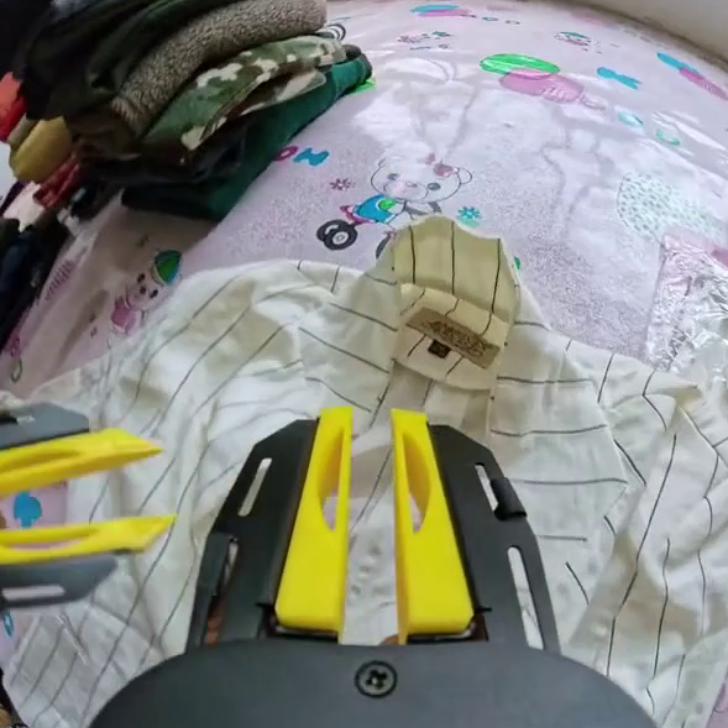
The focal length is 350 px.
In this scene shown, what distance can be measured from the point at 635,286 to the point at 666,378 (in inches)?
4.46

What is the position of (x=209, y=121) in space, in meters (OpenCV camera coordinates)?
(-0.152, -0.246, 0.285)

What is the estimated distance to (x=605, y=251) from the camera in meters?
0.287

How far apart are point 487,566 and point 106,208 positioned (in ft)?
2.791

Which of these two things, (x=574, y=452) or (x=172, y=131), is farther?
(x=172, y=131)

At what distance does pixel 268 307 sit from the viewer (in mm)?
287

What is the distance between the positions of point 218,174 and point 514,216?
1.129 feet

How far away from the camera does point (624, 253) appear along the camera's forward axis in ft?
0.923

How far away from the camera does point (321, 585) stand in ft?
0.194

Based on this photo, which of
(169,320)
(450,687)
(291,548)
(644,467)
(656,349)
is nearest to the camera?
(450,687)

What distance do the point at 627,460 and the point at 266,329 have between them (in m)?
0.284

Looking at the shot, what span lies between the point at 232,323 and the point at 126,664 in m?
0.358

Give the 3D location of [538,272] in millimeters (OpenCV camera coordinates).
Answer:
(159, -87, 293)

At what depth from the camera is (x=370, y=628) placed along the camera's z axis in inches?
7.96

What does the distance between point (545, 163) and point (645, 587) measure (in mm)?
435

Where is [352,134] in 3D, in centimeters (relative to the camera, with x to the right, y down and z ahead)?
(-1.7, -33.3, 44.8)

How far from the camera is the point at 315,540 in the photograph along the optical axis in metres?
0.069

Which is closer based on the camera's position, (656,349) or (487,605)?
(487,605)

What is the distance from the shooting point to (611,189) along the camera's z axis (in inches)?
12.53

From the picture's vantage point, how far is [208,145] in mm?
318

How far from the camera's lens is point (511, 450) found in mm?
207

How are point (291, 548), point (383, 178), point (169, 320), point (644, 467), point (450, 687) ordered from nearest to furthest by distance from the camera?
1. point (450, 687)
2. point (291, 548)
3. point (644, 467)
4. point (169, 320)
5. point (383, 178)

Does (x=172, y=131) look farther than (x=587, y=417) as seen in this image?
Yes
